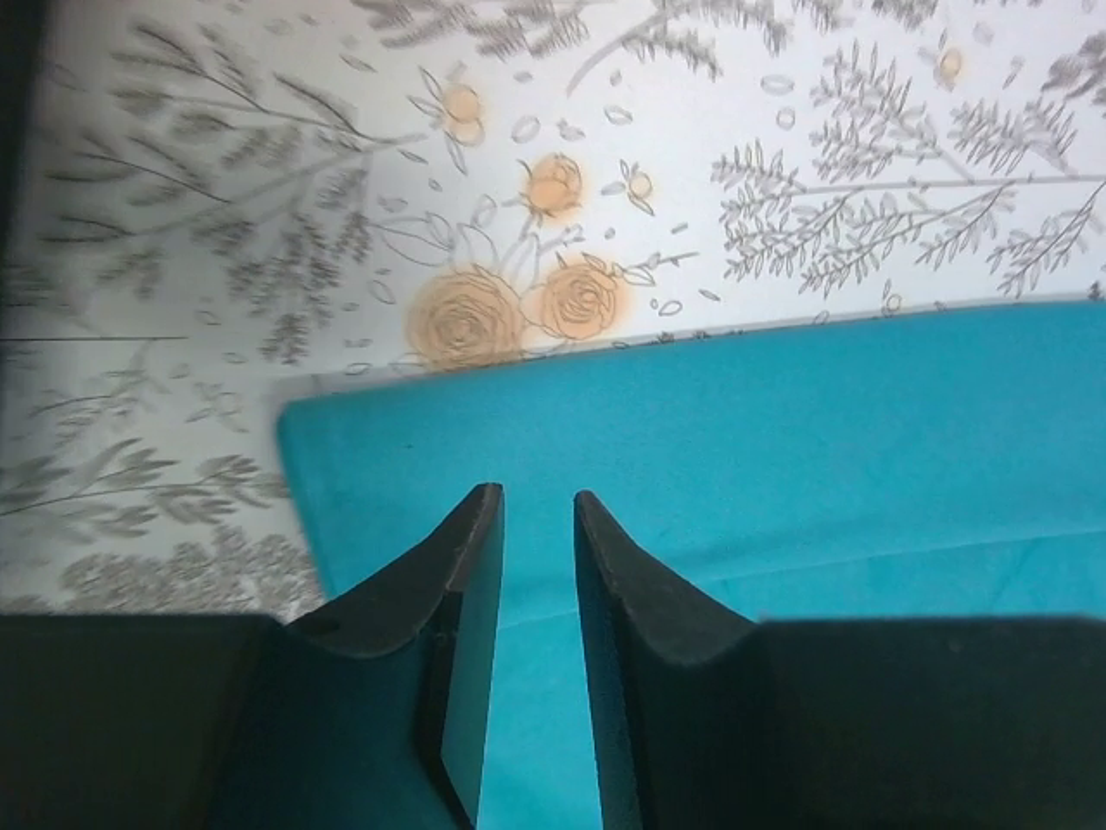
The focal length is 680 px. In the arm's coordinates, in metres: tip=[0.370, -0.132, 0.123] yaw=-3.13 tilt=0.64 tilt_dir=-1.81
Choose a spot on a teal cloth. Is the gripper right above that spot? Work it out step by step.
Teal cloth: pixel (896, 467)
Where the gripper would land: (487, 401)
Error right in the picture ≈ 0.162 m
Error up in the picture ≈ -0.030 m
Picture right, in the arm's axes = (cos(yaw), sin(yaw)) = (cos(-3.13), sin(-3.13)) = (-1.000, -0.012)
Picture up, in the arm's axes = (-sin(yaw), cos(yaw)) = (0.012, -1.000)
Move = error right × picture right + error up × picture up = 0.162 × (-1.000, -0.012) + (-0.030) × (0.012, -1.000) = (-0.162, 0.028) m
New position = tip + move = (0.370, -0.132) + (-0.162, 0.028) = (0.208, -0.104) m
Distance to move = √((-0.162)² + 0.028²) = 0.164 m
Lined up (within 0.02 m)? 0.164 ≥ 0.02, so no
